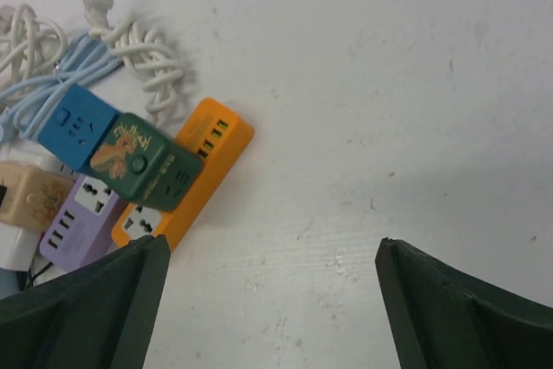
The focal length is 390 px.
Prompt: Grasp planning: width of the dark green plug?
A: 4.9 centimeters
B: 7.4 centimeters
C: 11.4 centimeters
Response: B

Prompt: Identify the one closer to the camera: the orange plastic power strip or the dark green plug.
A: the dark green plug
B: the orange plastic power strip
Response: A

